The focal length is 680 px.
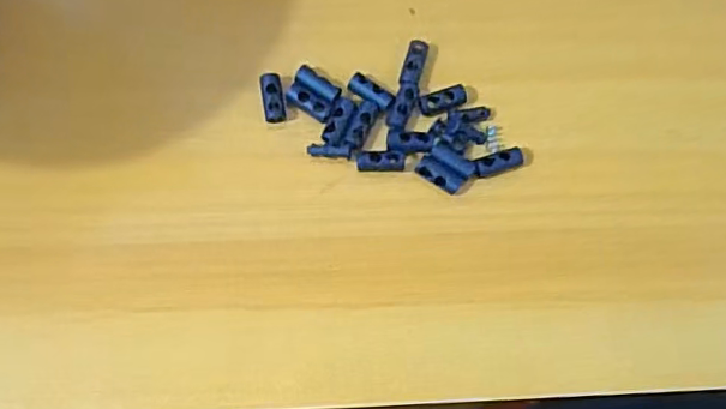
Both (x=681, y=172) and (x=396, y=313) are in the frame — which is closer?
(x=396, y=313)

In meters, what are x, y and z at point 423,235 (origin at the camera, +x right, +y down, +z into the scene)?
(0.023, 0.012, 0.258)

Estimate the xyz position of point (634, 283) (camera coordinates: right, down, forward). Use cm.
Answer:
(10.6, 3.1, 26.6)

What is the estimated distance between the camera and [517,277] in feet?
0.852

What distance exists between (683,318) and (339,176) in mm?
145

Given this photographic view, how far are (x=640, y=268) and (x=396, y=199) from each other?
0.100 meters

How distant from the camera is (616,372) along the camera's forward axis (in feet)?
0.830

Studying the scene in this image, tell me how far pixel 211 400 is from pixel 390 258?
3.27 inches

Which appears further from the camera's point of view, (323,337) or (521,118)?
(521,118)

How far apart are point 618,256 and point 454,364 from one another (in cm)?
8.0

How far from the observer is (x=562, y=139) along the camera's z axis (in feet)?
0.902

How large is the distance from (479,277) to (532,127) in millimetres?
65

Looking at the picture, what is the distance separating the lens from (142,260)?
0.252 meters

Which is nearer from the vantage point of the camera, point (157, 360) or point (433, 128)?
point (157, 360)

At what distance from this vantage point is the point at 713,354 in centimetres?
26.0

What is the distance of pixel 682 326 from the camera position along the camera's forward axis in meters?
0.262

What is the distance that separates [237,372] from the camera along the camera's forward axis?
0.795 ft

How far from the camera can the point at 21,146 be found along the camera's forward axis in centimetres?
26.2

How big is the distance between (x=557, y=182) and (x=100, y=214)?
0.177 metres

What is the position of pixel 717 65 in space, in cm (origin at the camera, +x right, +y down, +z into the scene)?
(14.6, -5.7, 28.7)

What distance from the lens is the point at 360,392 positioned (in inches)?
9.55
